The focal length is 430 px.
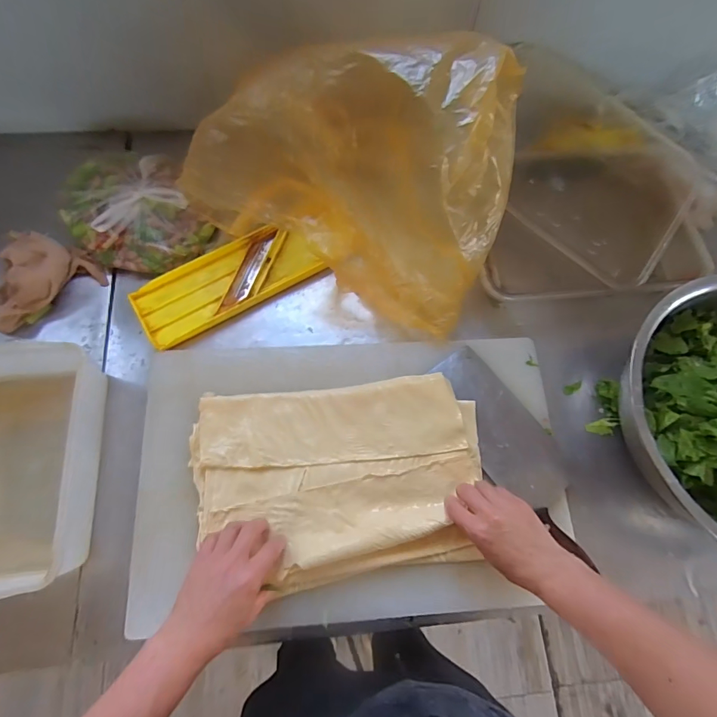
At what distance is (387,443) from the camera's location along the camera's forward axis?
548 mm

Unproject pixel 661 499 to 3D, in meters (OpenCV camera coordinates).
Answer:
(0.404, 0.188, 0.575)

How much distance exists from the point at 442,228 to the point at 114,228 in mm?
473

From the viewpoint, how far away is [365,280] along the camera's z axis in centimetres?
62.8

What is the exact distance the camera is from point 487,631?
1.186 metres

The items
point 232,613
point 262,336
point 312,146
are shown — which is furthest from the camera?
point 262,336

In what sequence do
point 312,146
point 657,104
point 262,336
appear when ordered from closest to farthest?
point 312,146, point 262,336, point 657,104

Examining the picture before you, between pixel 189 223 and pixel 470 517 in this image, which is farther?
pixel 189 223

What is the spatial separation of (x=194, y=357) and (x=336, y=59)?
41.2 centimetres

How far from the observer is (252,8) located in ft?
2.397

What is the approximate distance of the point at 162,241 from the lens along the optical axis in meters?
0.628

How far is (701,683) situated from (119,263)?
0.773 m

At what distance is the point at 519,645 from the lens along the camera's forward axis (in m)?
1.167

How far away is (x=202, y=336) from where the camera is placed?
61.6 centimetres

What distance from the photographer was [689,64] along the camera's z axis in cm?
68.3

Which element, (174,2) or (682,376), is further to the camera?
(174,2)

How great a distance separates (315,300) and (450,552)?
393 mm

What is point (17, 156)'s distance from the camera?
0.668 m

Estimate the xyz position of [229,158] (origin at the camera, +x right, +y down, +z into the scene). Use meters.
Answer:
(-0.173, -0.269, 0.580)

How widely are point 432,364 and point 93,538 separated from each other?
496mm

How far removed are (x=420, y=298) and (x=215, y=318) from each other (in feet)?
0.977

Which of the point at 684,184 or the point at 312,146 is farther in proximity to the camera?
the point at 684,184

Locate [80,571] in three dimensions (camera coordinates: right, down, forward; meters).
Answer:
(-0.341, 0.262, 0.529)
